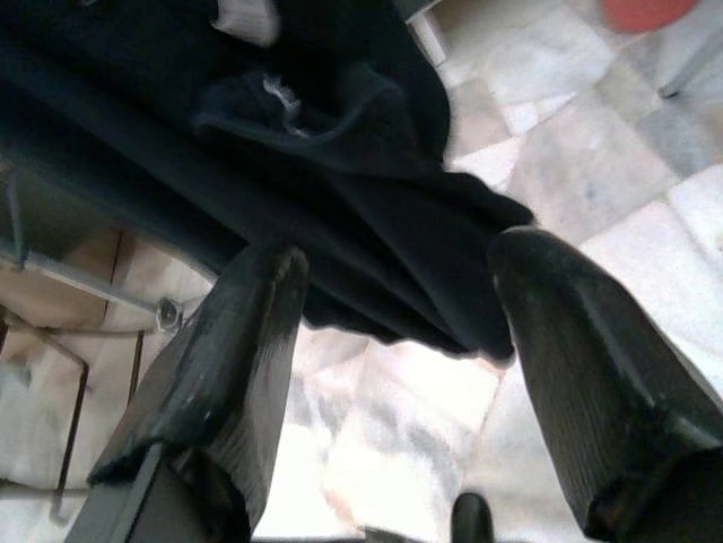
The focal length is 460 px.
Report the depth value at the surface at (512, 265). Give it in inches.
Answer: 3.4 inches from the camera.
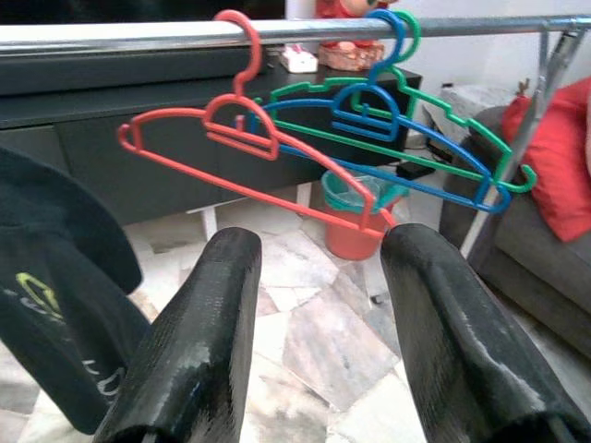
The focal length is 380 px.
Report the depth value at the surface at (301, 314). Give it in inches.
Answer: 44.2 inches from the camera.
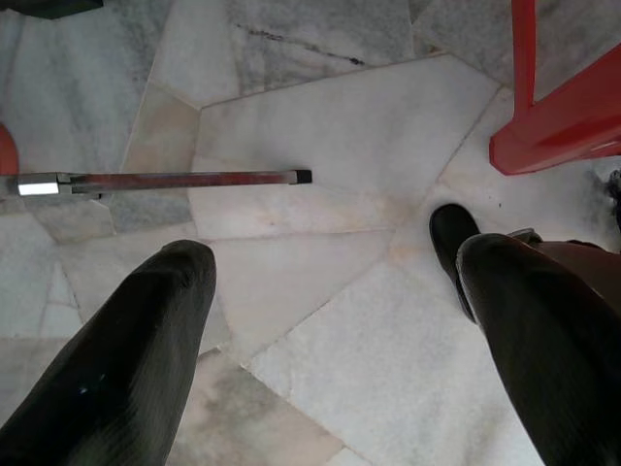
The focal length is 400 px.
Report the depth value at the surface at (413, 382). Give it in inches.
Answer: 26.3 inches from the camera.
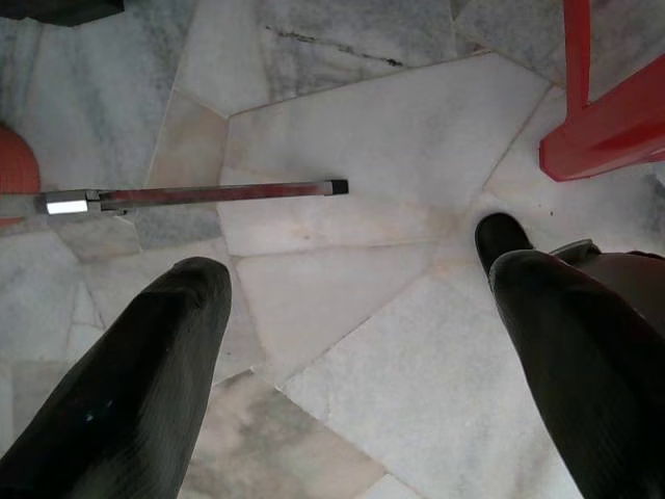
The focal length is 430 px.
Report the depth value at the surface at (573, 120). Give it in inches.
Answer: 19.2 inches from the camera.
